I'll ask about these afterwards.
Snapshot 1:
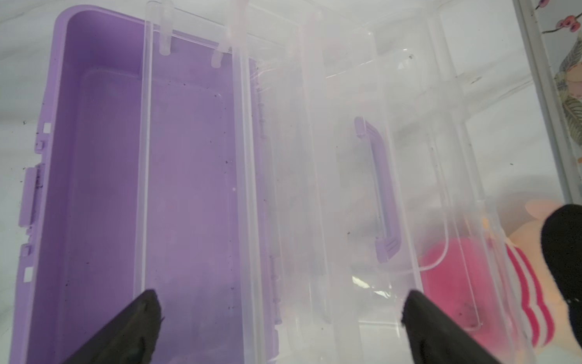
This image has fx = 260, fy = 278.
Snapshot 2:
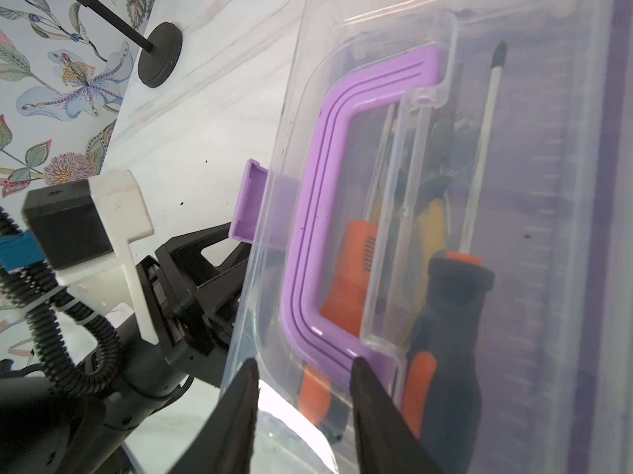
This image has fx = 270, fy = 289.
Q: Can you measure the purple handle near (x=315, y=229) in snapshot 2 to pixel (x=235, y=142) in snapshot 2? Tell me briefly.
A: That's roughly 26.6 cm.
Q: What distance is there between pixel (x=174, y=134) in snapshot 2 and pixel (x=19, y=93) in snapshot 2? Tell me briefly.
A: roughly 32.1 cm
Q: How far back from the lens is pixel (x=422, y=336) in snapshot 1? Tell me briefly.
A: Its depth is about 9.1 cm.
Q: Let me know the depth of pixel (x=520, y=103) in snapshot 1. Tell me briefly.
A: Maybe 31.9 cm.
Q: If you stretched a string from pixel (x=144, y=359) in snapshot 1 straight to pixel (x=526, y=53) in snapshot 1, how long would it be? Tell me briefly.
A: Just about 47.7 cm.
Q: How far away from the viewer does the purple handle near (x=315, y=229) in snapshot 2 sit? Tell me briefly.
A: Depth: 12.0 cm.
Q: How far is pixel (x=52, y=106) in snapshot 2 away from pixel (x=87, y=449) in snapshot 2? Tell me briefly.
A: approx 61.6 cm
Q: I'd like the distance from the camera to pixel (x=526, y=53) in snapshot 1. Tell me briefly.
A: The camera is 33.7 cm from pixel (x=526, y=53) in snapshot 1.
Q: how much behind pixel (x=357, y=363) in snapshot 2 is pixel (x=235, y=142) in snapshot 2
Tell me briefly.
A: Pixel (x=235, y=142) in snapshot 2 is farther by 24.5 cm.
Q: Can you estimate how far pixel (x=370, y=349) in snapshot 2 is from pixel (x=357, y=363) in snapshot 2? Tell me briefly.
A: Around 1.6 cm.
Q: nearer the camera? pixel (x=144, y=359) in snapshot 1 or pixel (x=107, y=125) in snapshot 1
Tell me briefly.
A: It's pixel (x=144, y=359) in snapshot 1.
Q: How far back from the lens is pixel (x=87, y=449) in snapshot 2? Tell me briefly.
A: Estimated at 14.6 cm.
